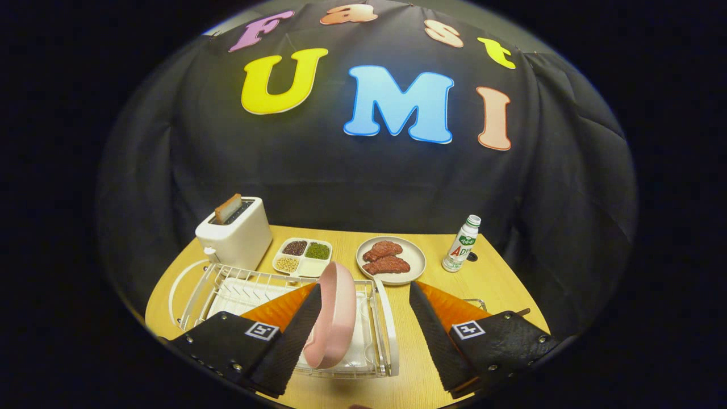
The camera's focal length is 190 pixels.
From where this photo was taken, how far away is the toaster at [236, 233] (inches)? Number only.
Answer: 13.5
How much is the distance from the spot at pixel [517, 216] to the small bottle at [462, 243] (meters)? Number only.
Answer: 0.548
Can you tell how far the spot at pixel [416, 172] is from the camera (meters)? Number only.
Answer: 0.591
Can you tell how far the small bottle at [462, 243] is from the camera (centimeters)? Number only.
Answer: 43.8
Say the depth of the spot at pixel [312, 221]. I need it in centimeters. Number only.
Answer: 65.7
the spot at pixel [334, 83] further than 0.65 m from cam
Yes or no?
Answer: no
